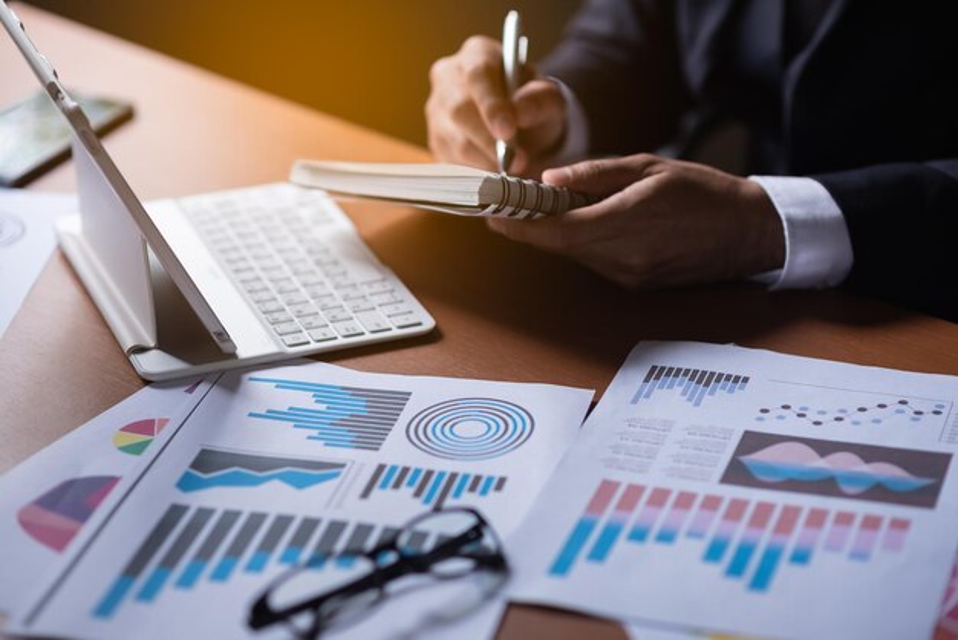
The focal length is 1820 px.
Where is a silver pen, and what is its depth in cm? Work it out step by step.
Pixel: (511, 77)
Opposite edges: (504, 173), (516, 11)
Apparent span = sqrt((516 - 504)**2 + (173 - 11)**2) = 162 px
Real span ~ 11.2 cm
Distance from the camera = focal length * real span / apparent span = 1820 * 11.2 / 162 = 125.8 cm
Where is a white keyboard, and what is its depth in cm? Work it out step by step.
Pixel: (303, 268)
Opposite edges: (190, 198), (417, 333)
Apparent span = sqrt((417 - 190)**2 + (333 - 198)**2) = 264 px
Real span ~ 16.7 cm
Distance from the camera = focal length * real span / apparent span = 1820 * 16.7 / 264 = 115.1 cm
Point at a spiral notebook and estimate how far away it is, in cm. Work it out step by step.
Pixel: (439, 189)
Opposite edges: (293, 170), (586, 204)
Apparent span = sqrt((586 - 293)**2 + (204 - 170)**2) = 295 px
Real span ~ 17.9 cm
Distance from the camera = focal length * real span / apparent span = 1820 * 17.9 / 295 = 110.4 cm
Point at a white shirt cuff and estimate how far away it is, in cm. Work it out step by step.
Pixel: (808, 235)
Opposite edges: (793, 178), (821, 287)
Apparent span = sqrt((821 - 793)**2 + (287 - 178)**2) = 113 px
Real span ~ 7.0 cm
Distance from the camera = focal length * real span / apparent span = 1820 * 7.0 / 113 = 112.7 cm
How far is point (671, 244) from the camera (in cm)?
111.4
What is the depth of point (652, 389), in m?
1.018
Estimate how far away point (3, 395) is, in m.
1.020
